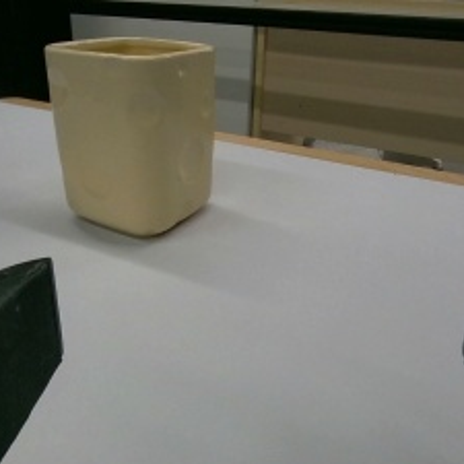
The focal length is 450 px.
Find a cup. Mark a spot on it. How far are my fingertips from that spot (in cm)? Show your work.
Where the fingertips would meet: at (259, 272), depth ≈ 11.2 cm
Cup: at (133, 85), depth ≈ 23.2 cm
Ahead = object depth - fingertip depth = 23.2 - 11.2 = 12.0 cm
Right of the fingertips ≈ -5.6 cm
Down from the fingertips ≈ -9.0 cm
Straight-line distance = √(ahead² + right² + down²) = √(12.0² + (-5.6)² + (-9.0)²) = 16.0 cm
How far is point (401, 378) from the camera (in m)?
0.190
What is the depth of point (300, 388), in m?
0.184
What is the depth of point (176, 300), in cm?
23.3
